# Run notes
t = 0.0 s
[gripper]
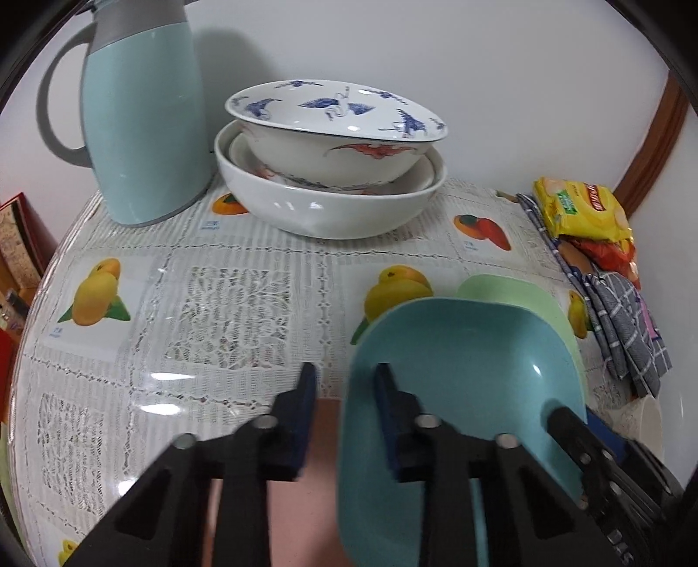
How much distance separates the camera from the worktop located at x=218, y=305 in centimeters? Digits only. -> 16.6
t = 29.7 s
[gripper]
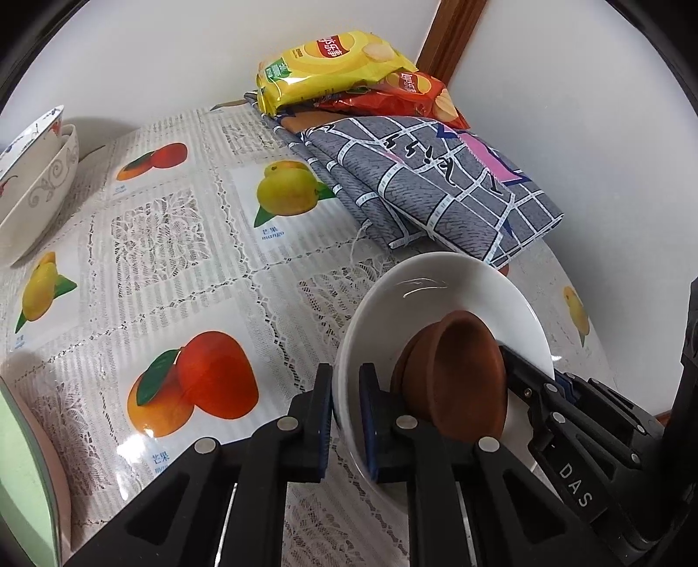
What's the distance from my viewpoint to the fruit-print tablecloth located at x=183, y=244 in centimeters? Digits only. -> 16.7
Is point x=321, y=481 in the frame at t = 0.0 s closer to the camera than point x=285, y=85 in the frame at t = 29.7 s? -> yes
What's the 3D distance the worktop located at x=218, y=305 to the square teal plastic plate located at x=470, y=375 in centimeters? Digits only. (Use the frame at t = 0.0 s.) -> 16.2
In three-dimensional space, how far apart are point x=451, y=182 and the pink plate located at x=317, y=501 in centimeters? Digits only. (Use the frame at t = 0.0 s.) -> 38.2
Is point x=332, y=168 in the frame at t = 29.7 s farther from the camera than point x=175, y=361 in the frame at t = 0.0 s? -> yes
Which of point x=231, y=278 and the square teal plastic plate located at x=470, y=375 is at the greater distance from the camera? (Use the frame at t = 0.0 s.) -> point x=231, y=278
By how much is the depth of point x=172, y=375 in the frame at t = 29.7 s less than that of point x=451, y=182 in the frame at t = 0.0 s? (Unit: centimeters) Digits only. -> 19.7
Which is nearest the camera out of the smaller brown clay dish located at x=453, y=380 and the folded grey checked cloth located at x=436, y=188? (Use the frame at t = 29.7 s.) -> smaller brown clay dish
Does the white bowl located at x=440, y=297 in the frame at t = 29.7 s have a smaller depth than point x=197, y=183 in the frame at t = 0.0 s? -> yes
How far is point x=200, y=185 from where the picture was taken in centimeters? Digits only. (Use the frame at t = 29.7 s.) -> 19.3
